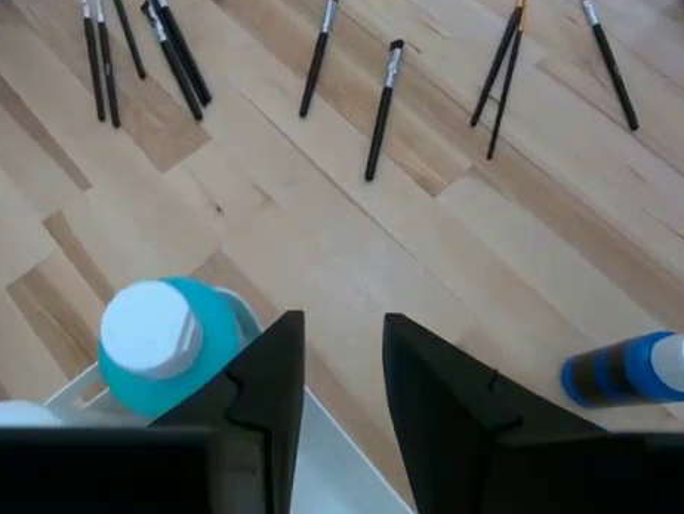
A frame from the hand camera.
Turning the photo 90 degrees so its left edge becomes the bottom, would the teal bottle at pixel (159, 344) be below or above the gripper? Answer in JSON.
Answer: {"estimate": "below"}
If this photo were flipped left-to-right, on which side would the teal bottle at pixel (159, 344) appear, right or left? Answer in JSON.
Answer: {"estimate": "right"}
